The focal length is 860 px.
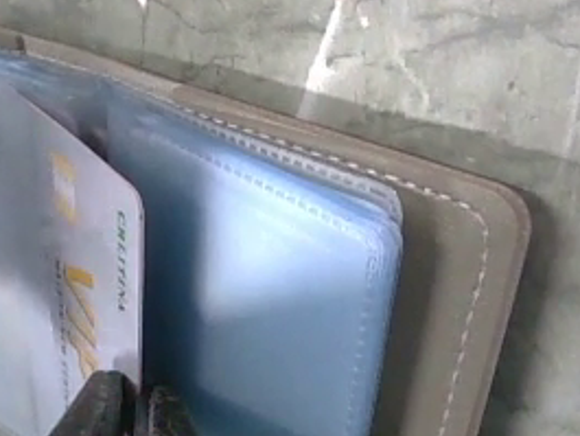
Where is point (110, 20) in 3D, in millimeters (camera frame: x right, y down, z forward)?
(-31, -34, 147)

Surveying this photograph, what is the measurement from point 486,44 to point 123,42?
6.6cm

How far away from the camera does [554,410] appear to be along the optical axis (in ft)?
0.373

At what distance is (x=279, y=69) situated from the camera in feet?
0.416

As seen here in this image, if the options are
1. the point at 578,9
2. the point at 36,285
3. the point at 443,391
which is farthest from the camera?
the point at 36,285

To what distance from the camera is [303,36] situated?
0.123m

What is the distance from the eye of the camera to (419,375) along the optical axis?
0.120 m

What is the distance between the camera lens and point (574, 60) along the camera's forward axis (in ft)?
0.329

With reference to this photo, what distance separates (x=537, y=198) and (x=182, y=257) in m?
0.054

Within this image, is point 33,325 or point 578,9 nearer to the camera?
point 578,9

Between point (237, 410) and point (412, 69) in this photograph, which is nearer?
point (412, 69)

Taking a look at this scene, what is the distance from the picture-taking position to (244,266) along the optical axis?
0.125m

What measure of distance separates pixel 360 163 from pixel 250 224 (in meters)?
0.017

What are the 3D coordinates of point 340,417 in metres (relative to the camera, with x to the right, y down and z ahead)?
(0.007, 0.028, 0.120)

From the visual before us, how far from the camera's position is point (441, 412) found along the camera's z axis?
120 mm

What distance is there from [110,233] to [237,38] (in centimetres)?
3.7

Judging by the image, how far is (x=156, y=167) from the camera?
13.3 centimetres

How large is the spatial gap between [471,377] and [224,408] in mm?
42

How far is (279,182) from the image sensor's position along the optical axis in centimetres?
11.6

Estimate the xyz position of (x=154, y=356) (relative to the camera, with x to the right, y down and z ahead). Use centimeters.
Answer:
(-2.4, 2.4, 14.8)

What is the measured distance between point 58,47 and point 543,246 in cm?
9.3

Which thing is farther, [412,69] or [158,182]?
[158,182]

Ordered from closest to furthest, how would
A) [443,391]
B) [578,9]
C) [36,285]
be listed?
[578,9]
[443,391]
[36,285]
